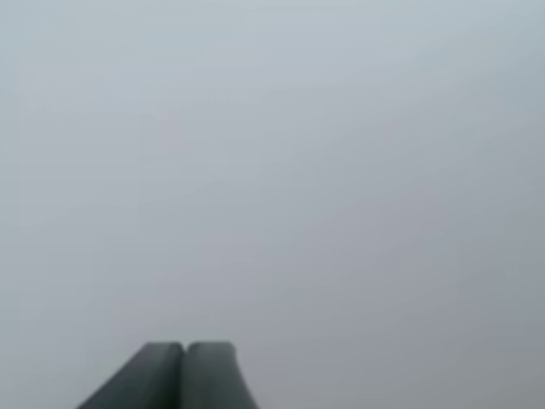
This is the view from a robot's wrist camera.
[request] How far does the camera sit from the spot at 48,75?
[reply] Around 19.7 inches.
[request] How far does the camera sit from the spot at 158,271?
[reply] Around 20.0 inches.
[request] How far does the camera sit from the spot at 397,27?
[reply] Around 21.0 inches.
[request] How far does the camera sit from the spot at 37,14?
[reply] Around 19.7 inches.
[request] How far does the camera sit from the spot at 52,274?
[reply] Around 19.6 inches.
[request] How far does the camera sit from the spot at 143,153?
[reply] Around 20.0 inches.
